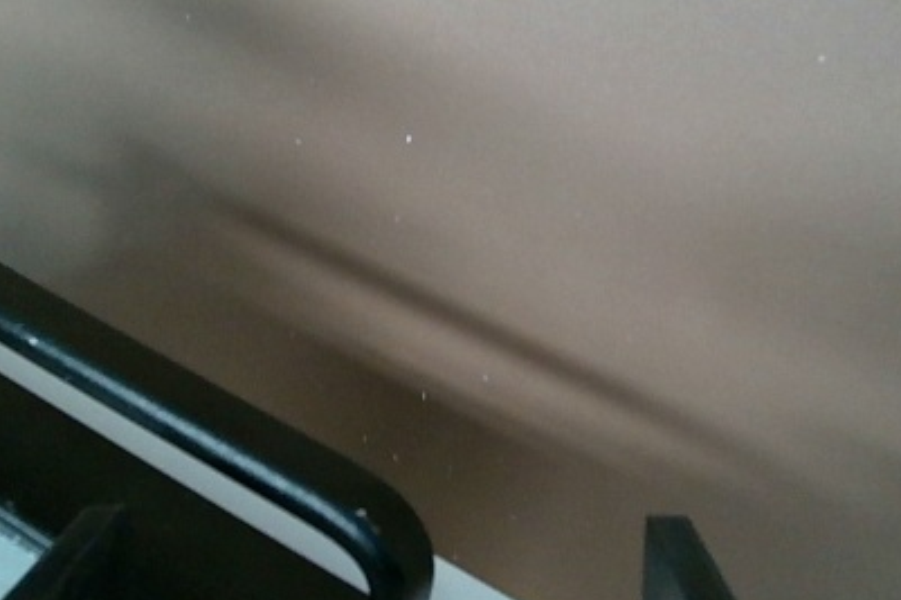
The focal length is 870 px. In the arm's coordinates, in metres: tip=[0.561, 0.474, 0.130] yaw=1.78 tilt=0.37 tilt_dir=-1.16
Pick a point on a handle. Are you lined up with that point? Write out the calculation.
Handle: at (106, 365)
Going straight down, the gripper lands at: (397, 533)
Gap right in the picture ≈ -0.053 m
Gap up in the picture ≈ 0.032 m
Picture right, in the arm's axes = (cos(yaw), sin(yaw)) = (cos(1.78), sin(1.78)) = (-0.208, 0.978)
Picture up, in the arm's axes = (-sin(yaw), cos(yaw)) = (-0.978, -0.208)
Move = gap right × picture right + gap up × picture up = -0.053 × (-0.208, 0.978) + 0.032 × (-0.978, -0.208) = (-0.020, -0.058) m
New position = tip + move = (0.561, 0.474) + (-0.020, -0.058) = (0.541, 0.416) m
Distance to move = √((-0.020)² + (-0.058)²) = 0.061 m
Lined up (within 0.02 m)? 0.061 ≥ 0.02, so no
